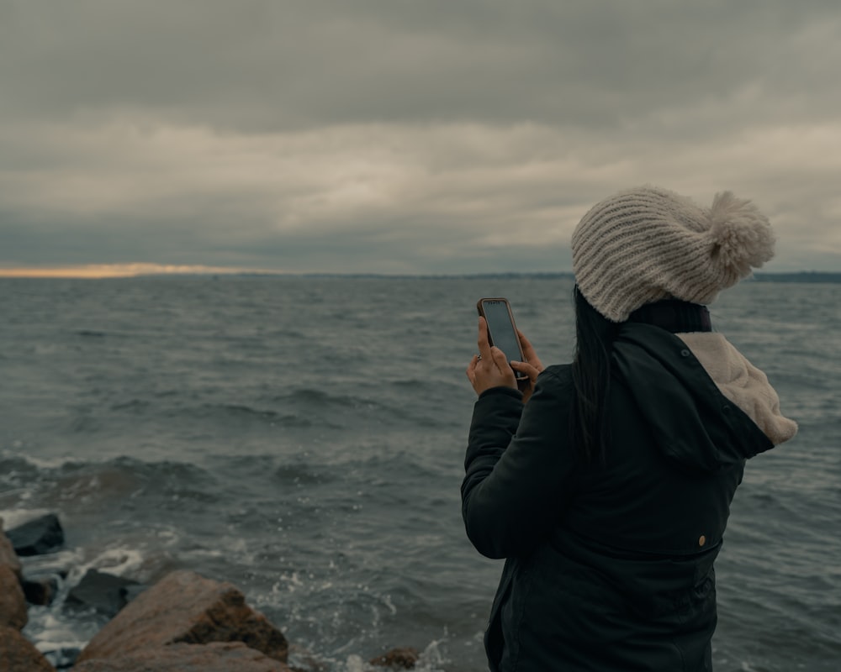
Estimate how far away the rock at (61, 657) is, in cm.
590.2
